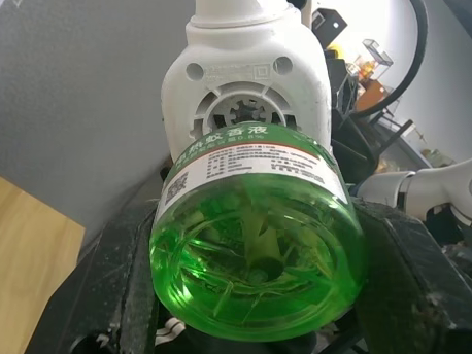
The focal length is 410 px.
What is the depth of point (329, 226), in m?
0.075
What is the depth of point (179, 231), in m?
0.079
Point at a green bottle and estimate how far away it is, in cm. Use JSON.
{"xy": [258, 244], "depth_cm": 8.0}
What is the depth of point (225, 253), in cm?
8.2
